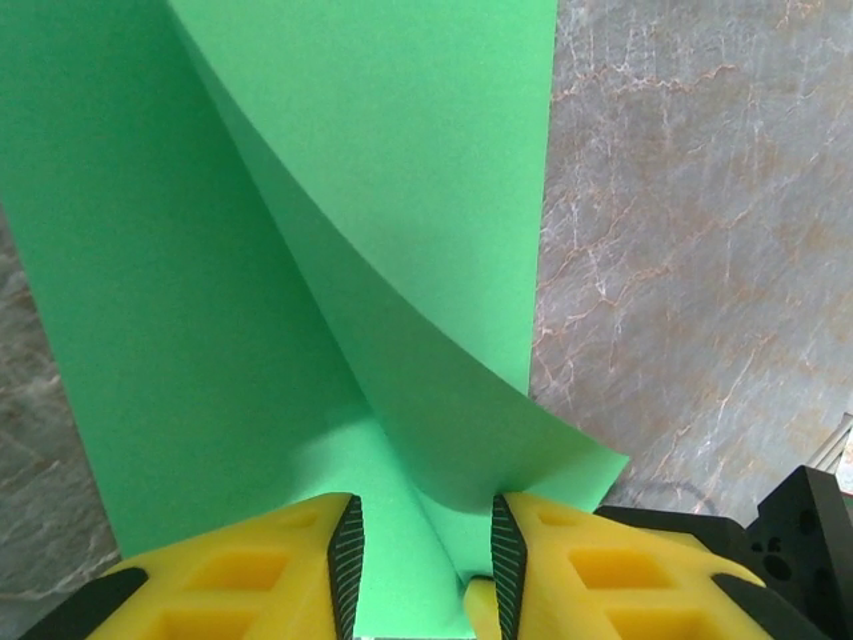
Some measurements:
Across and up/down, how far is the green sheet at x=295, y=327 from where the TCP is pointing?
left: 0.022 meters, up: 0.033 meters

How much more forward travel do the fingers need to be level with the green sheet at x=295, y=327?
0.010 meters

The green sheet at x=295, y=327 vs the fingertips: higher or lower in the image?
higher

